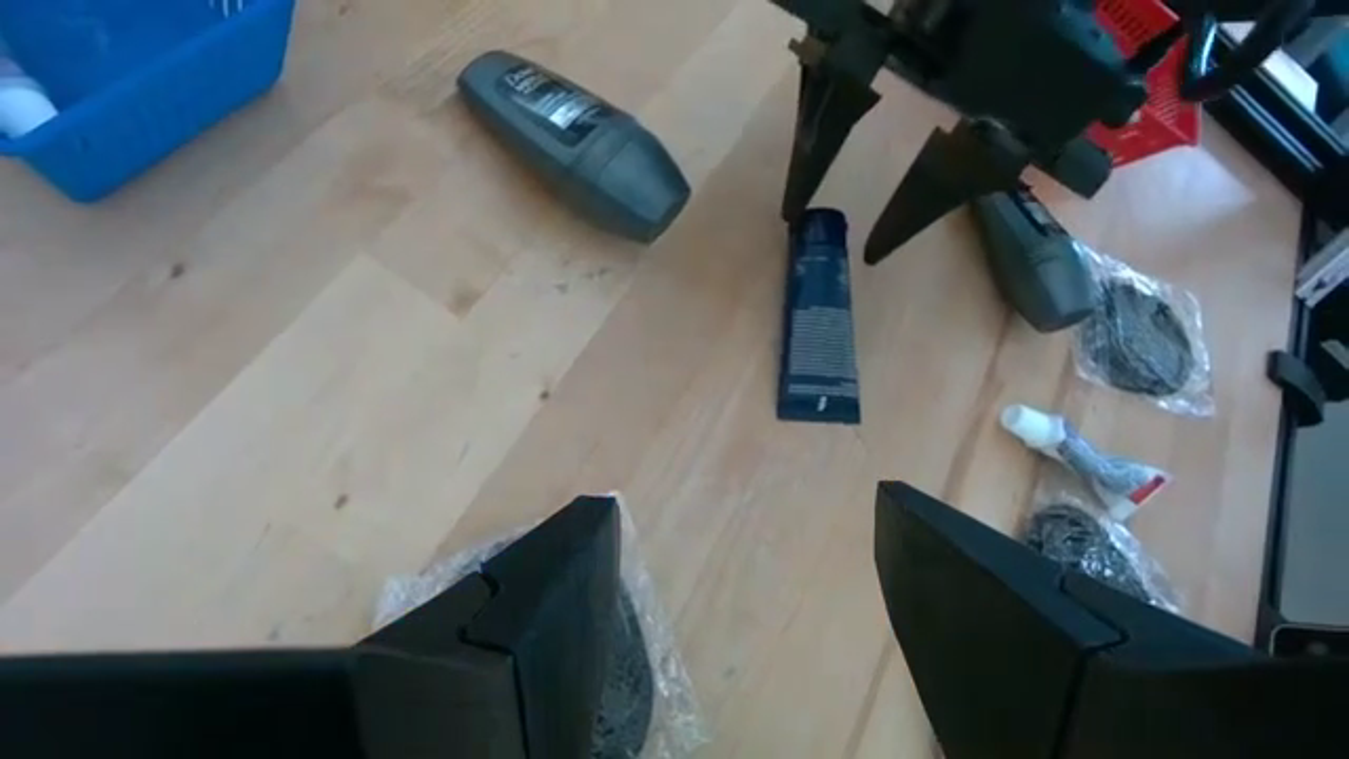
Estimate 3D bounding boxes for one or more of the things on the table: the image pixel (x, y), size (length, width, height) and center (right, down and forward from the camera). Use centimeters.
- dark gray bottle: [610, 169]; [10.8, 4.0, 4.0]; [-4.7, -9.9, 29.8] cm

